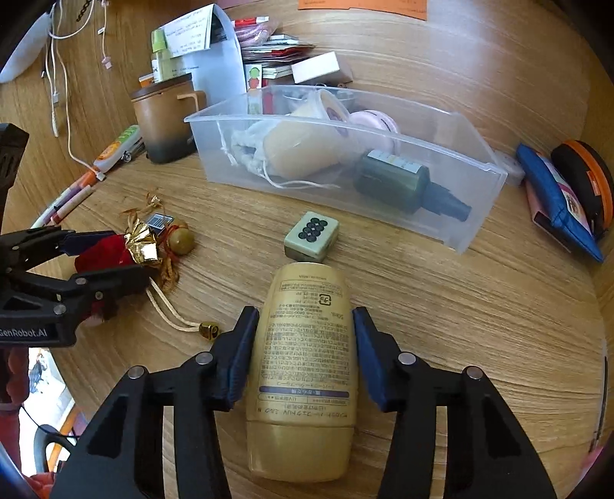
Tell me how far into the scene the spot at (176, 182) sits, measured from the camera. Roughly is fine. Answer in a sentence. Seen from the camera, the spot at (176, 182) lies at a depth of 23 centimetres.
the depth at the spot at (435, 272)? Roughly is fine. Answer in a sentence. The distance from the camera to the spot at (435, 272) comes out to 15 centimetres.
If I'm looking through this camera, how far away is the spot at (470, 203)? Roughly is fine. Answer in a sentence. The spot at (470, 203) lies at roughly 13 centimetres from the camera.
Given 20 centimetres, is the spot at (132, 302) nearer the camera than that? yes
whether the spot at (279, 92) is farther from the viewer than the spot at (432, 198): yes
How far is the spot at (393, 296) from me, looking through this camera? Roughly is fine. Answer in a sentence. In camera coordinates, the spot at (393, 296) has a depth of 14 centimetres.
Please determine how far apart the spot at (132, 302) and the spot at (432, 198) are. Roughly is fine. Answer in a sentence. Measured point to point, the spot at (132, 302) and the spot at (432, 198) are 22 centimetres apart.
